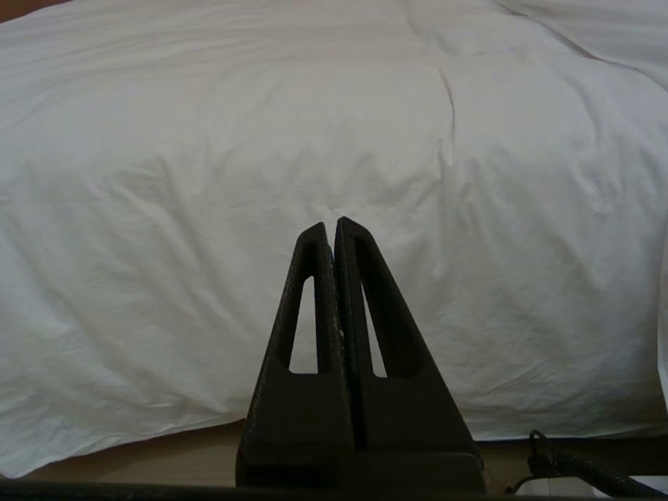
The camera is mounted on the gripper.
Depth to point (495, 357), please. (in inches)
22.3in
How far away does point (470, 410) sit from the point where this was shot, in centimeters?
60.2cm
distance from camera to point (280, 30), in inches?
31.7in
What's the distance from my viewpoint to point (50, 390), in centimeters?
54.1cm
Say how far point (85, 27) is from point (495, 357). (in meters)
0.968m
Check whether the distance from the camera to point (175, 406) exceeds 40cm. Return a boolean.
true
